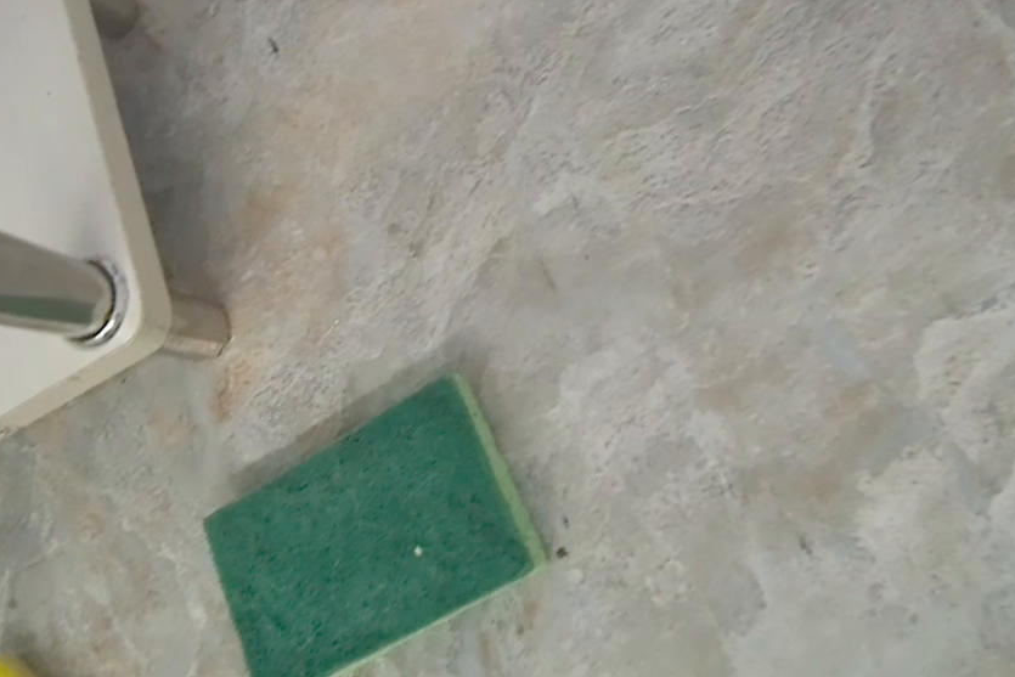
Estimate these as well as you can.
Query: Estimate where the green sponge is relative to the camera in 3D, returning x, y, z in mm with axes x right, y down, z forward.
Result: (-41, 77, 293)
